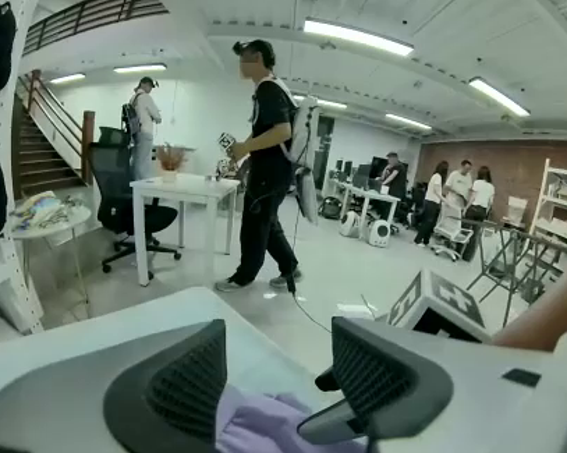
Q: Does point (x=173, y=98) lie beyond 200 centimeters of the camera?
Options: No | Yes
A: Yes
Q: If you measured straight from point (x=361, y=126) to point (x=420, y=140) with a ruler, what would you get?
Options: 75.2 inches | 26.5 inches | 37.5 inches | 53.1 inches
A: 75.2 inches
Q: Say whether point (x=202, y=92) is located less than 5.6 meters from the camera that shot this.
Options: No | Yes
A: Yes
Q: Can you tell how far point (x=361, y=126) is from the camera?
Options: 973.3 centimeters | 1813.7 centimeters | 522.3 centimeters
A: 522.3 centimeters
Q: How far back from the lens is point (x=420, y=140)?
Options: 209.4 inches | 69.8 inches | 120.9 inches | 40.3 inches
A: 209.4 inches
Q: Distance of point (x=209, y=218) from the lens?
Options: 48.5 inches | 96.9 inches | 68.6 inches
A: 48.5 inches
